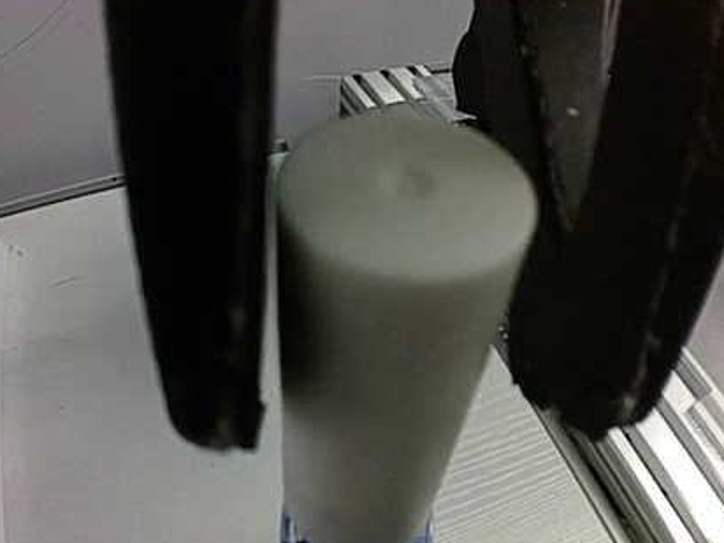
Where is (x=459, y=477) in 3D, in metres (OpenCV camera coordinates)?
(0.050, 0.105, 0.292)

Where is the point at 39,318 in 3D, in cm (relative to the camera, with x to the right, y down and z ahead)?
(-20.9, 3.0, 35.0)

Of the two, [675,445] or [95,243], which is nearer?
[675,445]

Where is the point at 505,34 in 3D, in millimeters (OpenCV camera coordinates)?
(17, -27, 64)

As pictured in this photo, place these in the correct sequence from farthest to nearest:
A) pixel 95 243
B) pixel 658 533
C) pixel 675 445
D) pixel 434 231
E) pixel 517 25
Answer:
pixel 95 243, pixel 675 445, pixel 658 533, pixel 517 25, pixel 434 231

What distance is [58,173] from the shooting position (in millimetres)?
458

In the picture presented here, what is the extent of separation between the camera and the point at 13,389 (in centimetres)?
31.1

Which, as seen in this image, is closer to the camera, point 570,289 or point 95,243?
point 570,289

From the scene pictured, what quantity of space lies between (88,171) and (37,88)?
0.292ft

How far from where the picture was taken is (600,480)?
290 mm

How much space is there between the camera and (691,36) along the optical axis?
1.32 inches

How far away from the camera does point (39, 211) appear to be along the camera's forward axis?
421mm

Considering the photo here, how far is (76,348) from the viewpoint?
335mm

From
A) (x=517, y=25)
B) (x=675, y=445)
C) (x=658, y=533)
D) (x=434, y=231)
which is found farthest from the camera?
(x=675, y=445)

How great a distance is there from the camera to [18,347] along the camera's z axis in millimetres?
333

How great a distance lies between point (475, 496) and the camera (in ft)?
0.933

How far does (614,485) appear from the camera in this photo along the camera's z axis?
28.6 centimetres

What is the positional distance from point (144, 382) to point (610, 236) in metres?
0.321

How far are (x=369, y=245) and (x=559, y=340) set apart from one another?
0.074 feet

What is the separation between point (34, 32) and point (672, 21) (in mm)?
458

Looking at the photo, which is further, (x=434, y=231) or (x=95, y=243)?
(x=95, y=243)

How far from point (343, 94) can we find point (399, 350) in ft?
1.716

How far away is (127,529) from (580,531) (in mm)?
227
